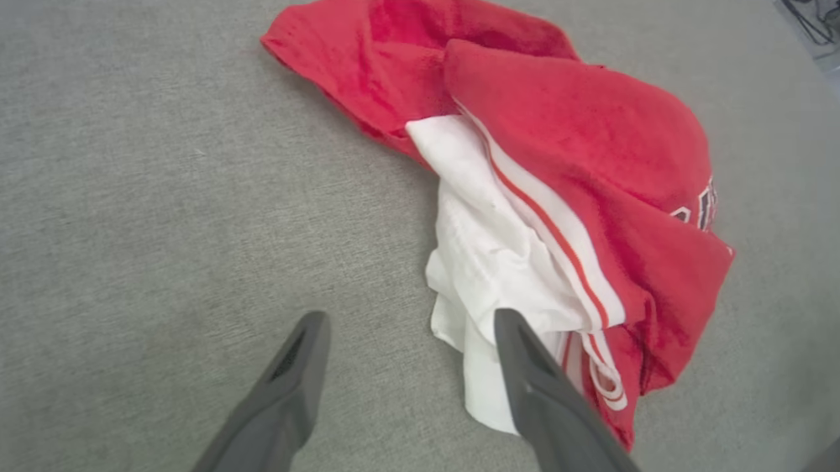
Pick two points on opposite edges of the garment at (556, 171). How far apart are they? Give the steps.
True size ≈ 12.6 cm
Endpoints: (438, 239), (681, 102)
Size in pixels = √((681 - 438)² + (239 - 102)²) = 279 px
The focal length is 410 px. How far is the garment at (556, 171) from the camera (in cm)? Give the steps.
Distance = focal length × true size / size in pixels = 410 × 12.6 / 279 = 18.5 cm
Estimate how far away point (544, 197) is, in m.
0.178
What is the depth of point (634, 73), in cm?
30.4
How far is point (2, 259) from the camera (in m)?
0.161
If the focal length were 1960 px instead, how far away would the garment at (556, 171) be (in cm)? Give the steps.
Distance = focal length × true size / size in pixels = 1960 × 12.6 / 279 = 88.5 cm
